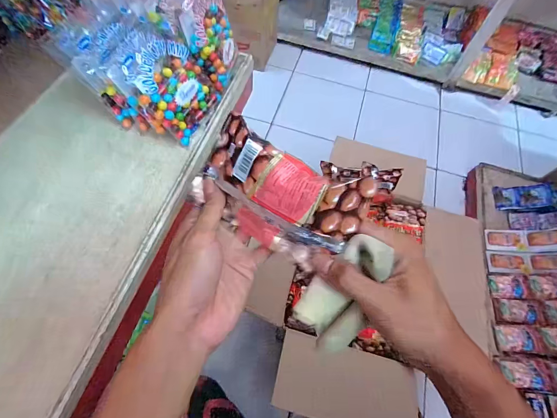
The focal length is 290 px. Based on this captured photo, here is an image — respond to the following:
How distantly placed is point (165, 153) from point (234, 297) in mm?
211

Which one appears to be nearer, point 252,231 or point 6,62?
point 252,231

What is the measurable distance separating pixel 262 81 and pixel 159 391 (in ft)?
3.564

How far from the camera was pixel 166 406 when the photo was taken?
205 millimetres

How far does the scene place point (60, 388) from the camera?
0.788 ft

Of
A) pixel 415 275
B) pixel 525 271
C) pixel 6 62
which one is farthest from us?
pixel 525 271

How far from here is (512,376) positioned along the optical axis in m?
0.635

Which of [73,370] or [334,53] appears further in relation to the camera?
[334,53]

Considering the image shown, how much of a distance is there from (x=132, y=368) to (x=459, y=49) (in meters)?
1.478

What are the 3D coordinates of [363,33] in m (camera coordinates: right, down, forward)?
(0.350, -0.725, 1.217)

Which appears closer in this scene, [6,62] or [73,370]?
[73,370]

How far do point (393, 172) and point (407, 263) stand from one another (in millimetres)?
474

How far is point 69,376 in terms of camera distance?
0.244 m

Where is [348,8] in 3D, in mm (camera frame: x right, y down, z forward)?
(300, -853, 1255)

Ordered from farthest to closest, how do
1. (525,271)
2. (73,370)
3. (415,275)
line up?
1. (525,271)
2. (73,370)
3. (415,275)

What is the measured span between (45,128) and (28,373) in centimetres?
27.9

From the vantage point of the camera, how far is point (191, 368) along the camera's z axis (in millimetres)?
214

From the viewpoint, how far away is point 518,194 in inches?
33.49

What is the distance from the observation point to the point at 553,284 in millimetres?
686

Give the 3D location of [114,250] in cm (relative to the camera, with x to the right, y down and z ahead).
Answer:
(-17.0, 4.3, 30.5)

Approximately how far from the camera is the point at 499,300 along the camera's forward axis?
0.724m

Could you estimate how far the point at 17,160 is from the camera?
1.088ft

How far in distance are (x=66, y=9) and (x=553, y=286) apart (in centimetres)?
103.9
